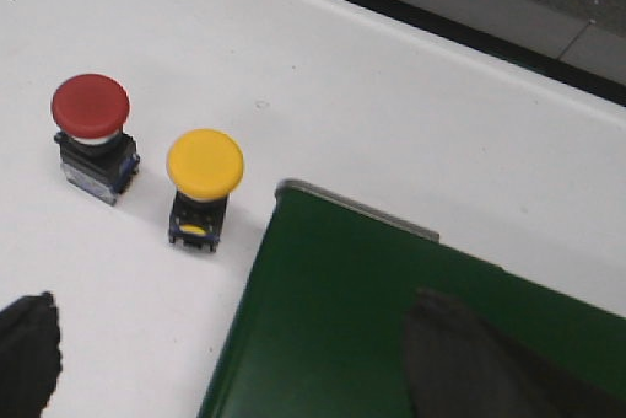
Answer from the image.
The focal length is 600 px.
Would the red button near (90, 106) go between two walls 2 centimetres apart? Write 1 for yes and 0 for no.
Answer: 0
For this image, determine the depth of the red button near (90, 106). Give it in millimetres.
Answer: Approximately 303 millimetres
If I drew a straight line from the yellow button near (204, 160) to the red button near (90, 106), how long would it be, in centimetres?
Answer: Approximately 6.4 centimetres
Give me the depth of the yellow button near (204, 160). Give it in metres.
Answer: Approximately 0.295 metres
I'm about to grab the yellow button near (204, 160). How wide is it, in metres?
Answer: Approximately 0.037 metres
